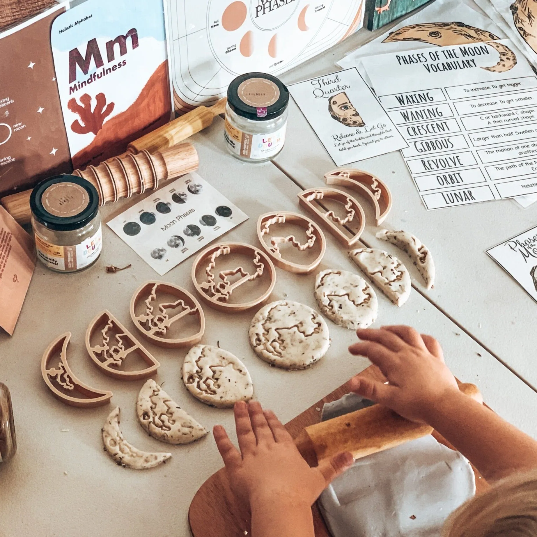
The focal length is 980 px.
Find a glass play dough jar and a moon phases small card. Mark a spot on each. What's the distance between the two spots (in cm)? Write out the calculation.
Glass play dough jar: pixel (66, 223), depth: about 93.1 cm
Moon phases small card: pixel (176, 221), depth: about 105.0 cm
Gap across the image: about 9.4 cm
Depth gap = 105.0 - 93.1 = 11.9 cm
Total distance = sqrt(gap across the image^2 + depth gap^2) = sqrt(9.4^2 + 11.9^2) = 15.2 cm
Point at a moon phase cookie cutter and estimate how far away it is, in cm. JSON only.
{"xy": [221, 281], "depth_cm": 101.7}
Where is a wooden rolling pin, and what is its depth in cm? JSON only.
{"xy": [364, 432], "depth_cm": 88.9}
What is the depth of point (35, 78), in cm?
95.7
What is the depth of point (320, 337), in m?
0.973
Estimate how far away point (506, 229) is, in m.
1.104
